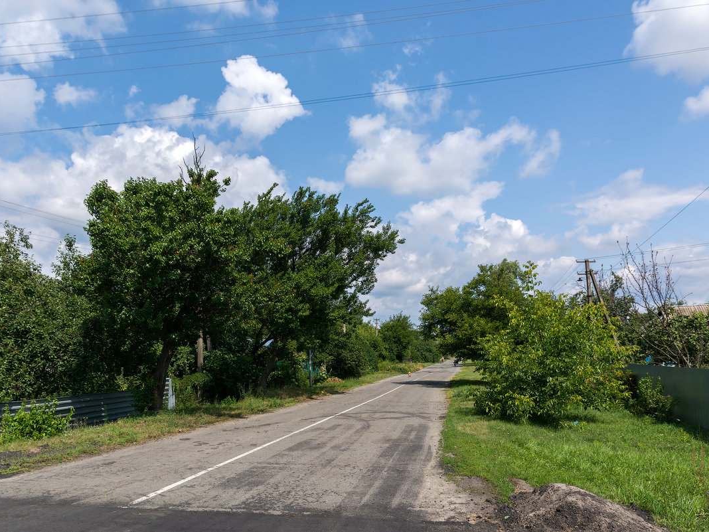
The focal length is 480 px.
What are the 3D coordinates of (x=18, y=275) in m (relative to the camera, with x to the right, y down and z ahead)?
(-13.05, 0.39, 18.17)

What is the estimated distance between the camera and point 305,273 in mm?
22144

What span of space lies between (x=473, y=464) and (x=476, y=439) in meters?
2.98

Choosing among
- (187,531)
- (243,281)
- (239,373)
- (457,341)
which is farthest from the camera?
(457,341)

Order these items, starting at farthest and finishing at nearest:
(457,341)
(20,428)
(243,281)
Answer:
(457,341), (243,281), (20,428)

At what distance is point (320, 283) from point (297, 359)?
38.6ft

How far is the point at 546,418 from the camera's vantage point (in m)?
15.1

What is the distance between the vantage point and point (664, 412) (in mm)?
16440

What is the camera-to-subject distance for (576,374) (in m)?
14.5

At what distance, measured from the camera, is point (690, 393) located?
47.8 feet

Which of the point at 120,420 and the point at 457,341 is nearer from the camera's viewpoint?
the point at 120,420

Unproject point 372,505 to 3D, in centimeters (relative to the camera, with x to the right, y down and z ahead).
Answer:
(25, 330, 654)

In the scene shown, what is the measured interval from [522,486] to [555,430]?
7.31 m

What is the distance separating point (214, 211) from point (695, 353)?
18.6m

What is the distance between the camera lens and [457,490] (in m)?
7.41

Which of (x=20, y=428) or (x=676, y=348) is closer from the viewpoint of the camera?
(x=20, y=428)

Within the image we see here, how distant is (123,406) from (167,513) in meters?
10.6

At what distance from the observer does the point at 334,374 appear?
143 feet

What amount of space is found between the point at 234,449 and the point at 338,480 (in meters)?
3.89

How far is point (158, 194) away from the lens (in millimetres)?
14325

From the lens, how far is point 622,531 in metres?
5.29

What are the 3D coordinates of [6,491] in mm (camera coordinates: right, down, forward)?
(-5352, 3470, 7190)

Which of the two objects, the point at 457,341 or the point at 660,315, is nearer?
the point at 660,315
